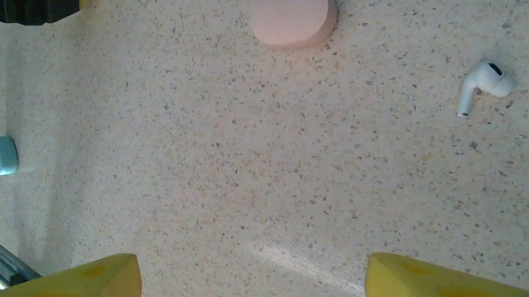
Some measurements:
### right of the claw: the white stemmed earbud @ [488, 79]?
yes

